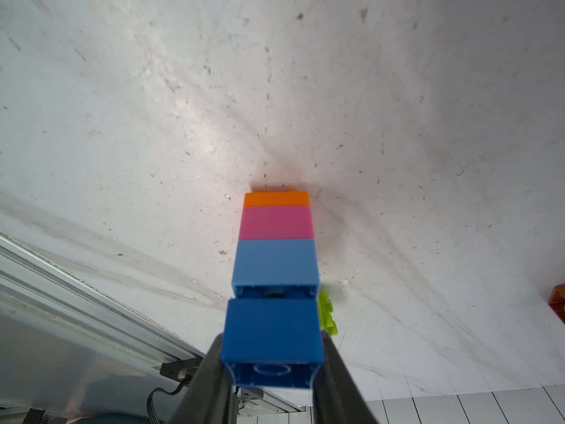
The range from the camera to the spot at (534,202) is 136 millimetres.
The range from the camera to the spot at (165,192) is 119 millimetres.
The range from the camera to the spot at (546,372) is 376 millimetres.
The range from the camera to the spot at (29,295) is 180 millimetres.
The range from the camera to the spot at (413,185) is 123 millimetres.
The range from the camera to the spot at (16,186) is 112 millimetres.
